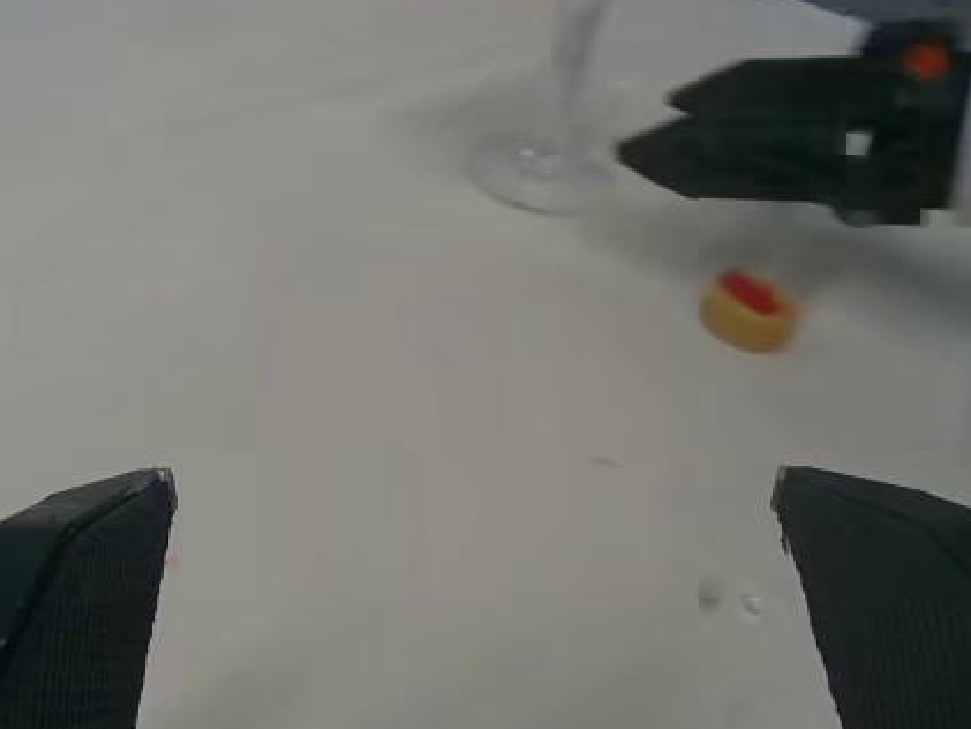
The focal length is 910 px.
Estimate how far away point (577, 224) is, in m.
0.353
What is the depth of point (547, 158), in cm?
38.9
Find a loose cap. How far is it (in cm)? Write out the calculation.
Position in the image: (748, 310)
Edge pixels: (706, 292), (791, 334)
Size in pixels = sqrt((791 - 706)**2 + (334 - 292)**2) = 95 px
Actual size ~ 3.1 cm
Depth = focal length * actual size / size in pixels = 910 * 3.1 / 95 = 29.7 cm
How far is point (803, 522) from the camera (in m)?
0.098
